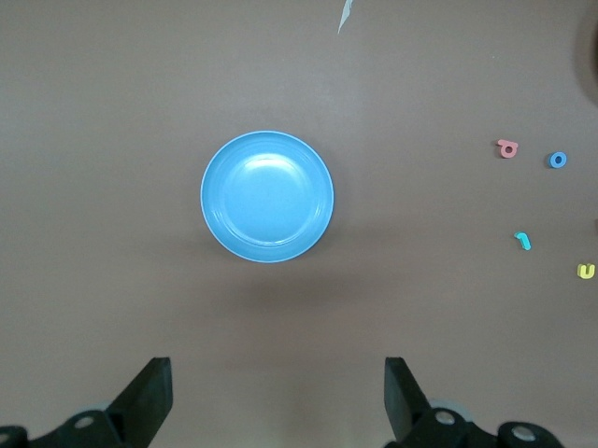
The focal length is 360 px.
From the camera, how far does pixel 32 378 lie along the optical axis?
2.013 feet

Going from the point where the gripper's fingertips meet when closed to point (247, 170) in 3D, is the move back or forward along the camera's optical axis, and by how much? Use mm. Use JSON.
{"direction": "forward", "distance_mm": 385}

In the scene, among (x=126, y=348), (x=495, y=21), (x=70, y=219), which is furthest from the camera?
(x=126, y=348)

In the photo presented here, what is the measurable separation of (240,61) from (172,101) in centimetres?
11.7

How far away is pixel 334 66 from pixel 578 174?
419 millimetres

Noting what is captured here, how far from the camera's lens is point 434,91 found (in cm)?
54.0

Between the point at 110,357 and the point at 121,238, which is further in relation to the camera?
the point at 110,357

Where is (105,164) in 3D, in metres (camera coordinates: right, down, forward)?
(-0.301, -0.097, 0.550)

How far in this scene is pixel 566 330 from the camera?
61.6cm

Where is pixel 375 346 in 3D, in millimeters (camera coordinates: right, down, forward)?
(124, 202, 614)

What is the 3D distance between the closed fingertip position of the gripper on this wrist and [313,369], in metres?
0.49

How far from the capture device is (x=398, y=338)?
0.61 m

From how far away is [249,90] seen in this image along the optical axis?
0.54 meters

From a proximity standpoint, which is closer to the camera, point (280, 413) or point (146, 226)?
point (146, 226)

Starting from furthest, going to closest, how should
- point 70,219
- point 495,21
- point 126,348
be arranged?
1. point 126,348
2. point 70,219
3. point 495,21

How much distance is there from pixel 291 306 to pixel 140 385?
1.574 feet

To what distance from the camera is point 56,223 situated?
0.56 meters

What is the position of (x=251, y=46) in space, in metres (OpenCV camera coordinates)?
(-0.073, -0.265, 0.524)

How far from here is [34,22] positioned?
512 millimetres

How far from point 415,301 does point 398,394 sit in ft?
1.65

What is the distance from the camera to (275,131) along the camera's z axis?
54.7cm

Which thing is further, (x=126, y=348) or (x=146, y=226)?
(x=126, y=348)

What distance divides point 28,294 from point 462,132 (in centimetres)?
73.8

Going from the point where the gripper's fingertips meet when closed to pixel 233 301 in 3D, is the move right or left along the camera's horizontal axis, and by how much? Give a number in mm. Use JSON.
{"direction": "left", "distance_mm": 103}

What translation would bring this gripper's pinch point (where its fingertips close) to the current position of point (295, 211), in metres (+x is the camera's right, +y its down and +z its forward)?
(0.001, -0.088, 0.396)

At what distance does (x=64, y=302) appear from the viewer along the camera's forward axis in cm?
58.9

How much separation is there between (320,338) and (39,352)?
473 millimetres
